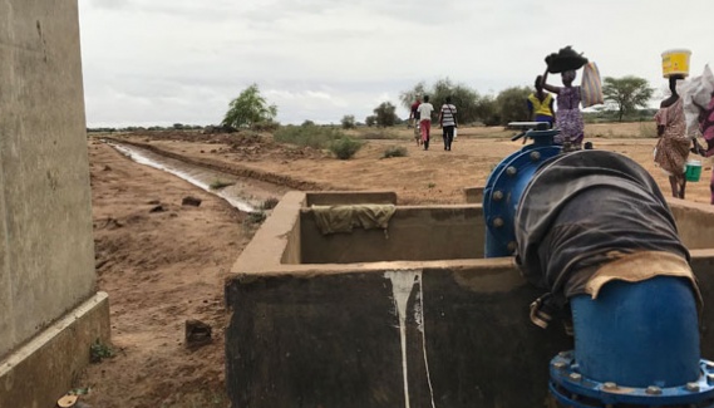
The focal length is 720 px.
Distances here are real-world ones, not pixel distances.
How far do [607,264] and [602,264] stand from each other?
0.02m

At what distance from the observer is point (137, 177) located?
22.0 metres

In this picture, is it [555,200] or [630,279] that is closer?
[630,279]

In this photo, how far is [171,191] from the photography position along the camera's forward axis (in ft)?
57.8

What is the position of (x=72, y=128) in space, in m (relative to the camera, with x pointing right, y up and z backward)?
(-1.92, 0.51, -4.88)

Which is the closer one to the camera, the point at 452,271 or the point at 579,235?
the point at 579,235

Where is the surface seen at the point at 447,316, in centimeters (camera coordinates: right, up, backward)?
(37, -47, -298)

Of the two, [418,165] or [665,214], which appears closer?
[665,214]

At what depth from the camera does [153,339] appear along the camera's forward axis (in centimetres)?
575

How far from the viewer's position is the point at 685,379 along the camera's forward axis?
2121 millimetres

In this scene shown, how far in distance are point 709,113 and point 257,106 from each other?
58.3m

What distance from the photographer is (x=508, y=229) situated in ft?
11.2

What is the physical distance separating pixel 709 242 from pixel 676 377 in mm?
2669

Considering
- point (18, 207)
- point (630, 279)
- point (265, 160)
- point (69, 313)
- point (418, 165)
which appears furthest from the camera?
point (265, 160)

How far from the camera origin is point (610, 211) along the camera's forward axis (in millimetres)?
2334

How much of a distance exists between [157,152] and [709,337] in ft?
128

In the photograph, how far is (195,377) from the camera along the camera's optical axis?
15.6 ft

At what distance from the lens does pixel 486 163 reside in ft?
53.1

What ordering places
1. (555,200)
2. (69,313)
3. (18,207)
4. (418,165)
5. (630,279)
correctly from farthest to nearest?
(418,165) > (69,313) > (18,207) > (555,200) > (630,279)

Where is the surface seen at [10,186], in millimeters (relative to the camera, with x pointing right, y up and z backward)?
(-1843, 93, -3841)

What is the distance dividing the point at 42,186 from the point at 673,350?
3.58 metres

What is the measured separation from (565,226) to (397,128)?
50439 millimetres

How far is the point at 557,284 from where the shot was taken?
7.91ft
